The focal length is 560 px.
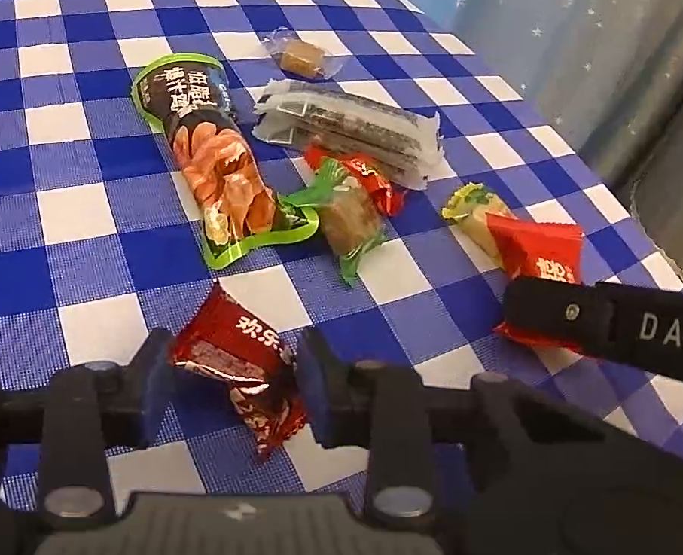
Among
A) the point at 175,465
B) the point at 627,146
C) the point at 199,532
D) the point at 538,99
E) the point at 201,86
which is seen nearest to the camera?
the point at 199,532

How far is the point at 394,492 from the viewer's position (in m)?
0.07

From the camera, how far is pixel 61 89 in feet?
0.77

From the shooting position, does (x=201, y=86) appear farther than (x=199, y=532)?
Yes

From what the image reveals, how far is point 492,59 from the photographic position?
0.96 meters

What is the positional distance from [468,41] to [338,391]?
1.00 metres

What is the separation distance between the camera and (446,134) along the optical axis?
0.31 meters

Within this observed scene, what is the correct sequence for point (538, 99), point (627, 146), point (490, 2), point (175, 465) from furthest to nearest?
point (627, 146) → point (538, 99) → point (490, 2) → point (175, 465)

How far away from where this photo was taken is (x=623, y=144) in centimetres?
113.1

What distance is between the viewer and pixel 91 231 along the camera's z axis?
0.19 m

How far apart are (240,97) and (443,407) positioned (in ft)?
0.71

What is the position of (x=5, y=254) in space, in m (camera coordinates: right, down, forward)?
(-0.118, -0.006, 0.174)

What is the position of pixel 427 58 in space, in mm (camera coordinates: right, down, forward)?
(62, -145, 359)

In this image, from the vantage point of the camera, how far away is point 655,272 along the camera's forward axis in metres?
0.29

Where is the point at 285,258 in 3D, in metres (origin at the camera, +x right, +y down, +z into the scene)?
(-0.022, -0.007, 0.216)

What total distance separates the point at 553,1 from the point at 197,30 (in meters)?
0.81

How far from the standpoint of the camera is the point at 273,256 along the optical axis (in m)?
0.21

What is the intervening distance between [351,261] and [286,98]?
90 mm

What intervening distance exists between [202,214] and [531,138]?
225 millimetres

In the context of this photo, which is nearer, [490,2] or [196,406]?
[196,406]

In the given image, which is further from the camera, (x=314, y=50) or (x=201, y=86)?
(x=314, y=50)

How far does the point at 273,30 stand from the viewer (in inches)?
12.60

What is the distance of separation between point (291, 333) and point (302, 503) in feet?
0.44
